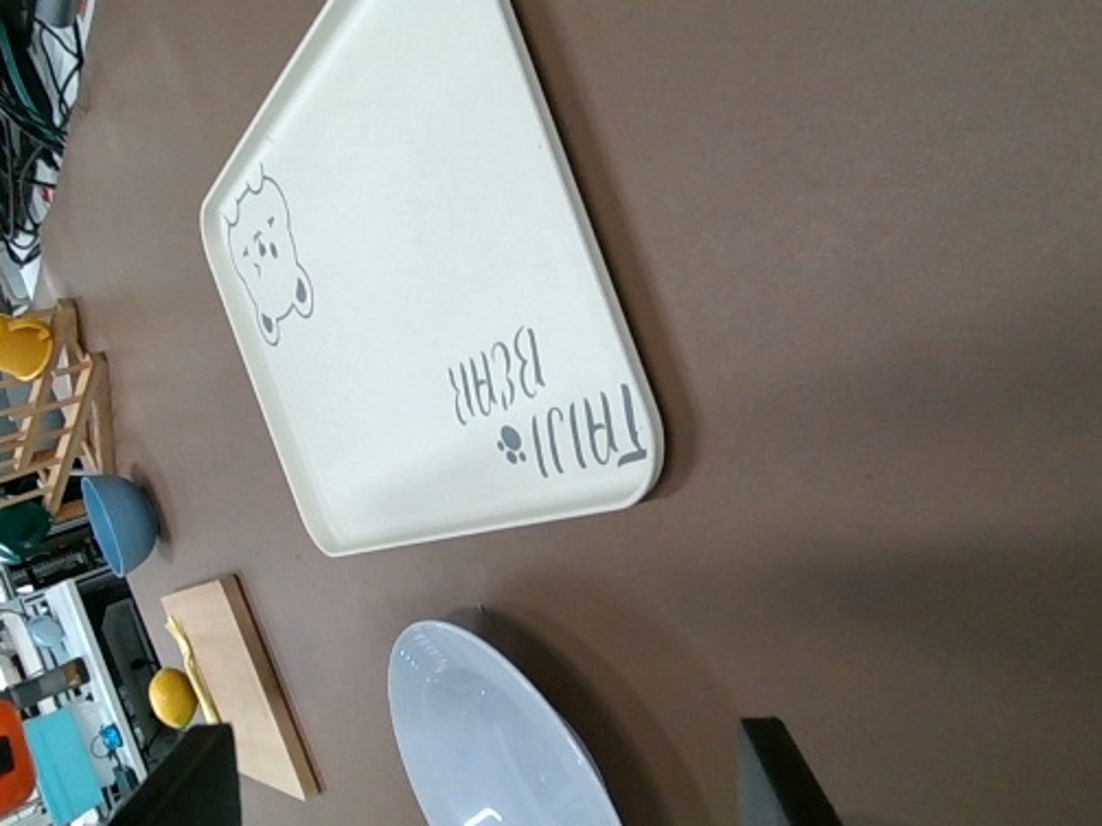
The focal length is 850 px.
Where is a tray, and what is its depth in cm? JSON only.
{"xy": [402, 250], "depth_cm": 43.1}
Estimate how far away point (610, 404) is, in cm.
34.6
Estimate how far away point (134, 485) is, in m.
1.069
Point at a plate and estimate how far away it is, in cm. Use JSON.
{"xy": [520, 813], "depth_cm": 50.0}
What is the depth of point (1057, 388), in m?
0.218
